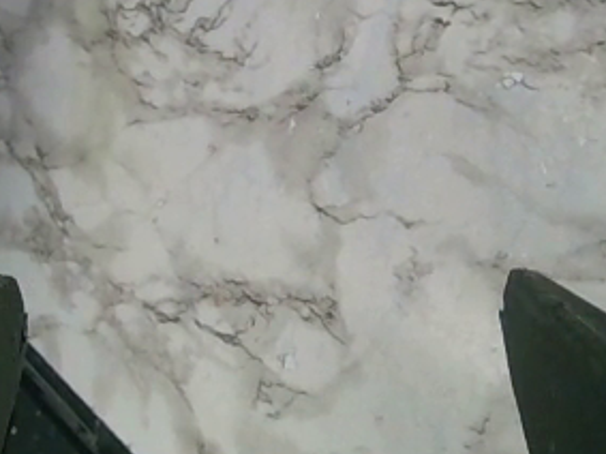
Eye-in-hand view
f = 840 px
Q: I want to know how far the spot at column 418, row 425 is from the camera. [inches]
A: about 11.4in
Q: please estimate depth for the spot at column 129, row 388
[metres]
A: about 0.411m
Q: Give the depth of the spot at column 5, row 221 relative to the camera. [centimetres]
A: about 52.2cm
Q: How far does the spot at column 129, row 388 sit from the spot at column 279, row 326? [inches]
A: about 4.3in
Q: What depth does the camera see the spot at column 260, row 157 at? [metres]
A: about 0.357m
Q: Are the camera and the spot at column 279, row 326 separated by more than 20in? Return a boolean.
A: false
